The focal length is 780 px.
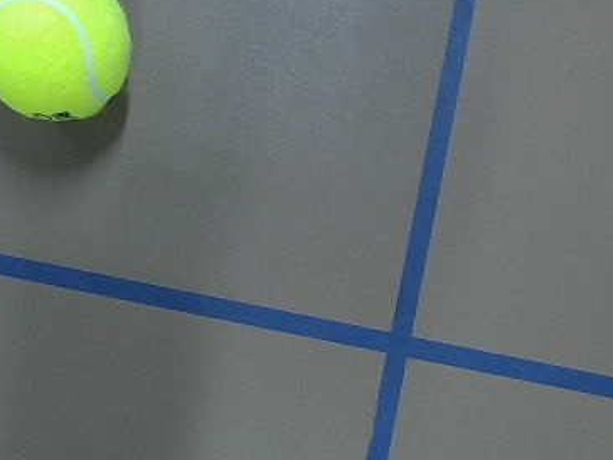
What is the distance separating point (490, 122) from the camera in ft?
1.295

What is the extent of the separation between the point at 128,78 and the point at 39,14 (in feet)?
0.229

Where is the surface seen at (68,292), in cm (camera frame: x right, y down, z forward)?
(-11.5, 3.0, 36.6)

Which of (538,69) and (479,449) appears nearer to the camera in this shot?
(479,449)

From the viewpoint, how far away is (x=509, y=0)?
1.322 feet

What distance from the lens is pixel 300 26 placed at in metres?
0.392

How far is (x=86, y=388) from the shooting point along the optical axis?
0.362m

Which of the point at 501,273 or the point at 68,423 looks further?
the point at 501,273

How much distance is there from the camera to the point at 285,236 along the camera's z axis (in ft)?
1.244

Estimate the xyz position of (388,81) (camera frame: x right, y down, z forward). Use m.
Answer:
(0.039, -0.072, 0.393)

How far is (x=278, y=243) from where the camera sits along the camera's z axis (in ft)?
1.241

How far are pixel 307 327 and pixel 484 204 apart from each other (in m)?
0.105

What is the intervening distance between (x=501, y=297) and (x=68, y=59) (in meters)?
0.228

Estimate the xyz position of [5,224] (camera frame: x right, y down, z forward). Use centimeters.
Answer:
(-14.6, -0.3, 36.7)

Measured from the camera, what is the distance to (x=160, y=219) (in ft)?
1.228

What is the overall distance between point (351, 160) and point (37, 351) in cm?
17.8

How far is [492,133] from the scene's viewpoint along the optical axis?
1.293 feet

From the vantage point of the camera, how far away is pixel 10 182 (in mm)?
370

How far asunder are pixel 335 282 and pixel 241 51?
0.122m

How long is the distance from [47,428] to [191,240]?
0.114m
